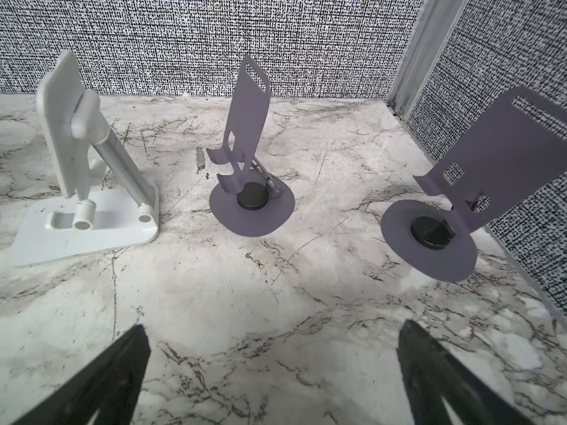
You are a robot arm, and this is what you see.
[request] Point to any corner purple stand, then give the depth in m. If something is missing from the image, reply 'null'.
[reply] (509,154), 0.163 m
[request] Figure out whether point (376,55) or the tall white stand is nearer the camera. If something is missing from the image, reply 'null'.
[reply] tall white stand
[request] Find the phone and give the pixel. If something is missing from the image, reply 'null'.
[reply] null
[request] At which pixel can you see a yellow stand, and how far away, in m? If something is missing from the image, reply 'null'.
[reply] null
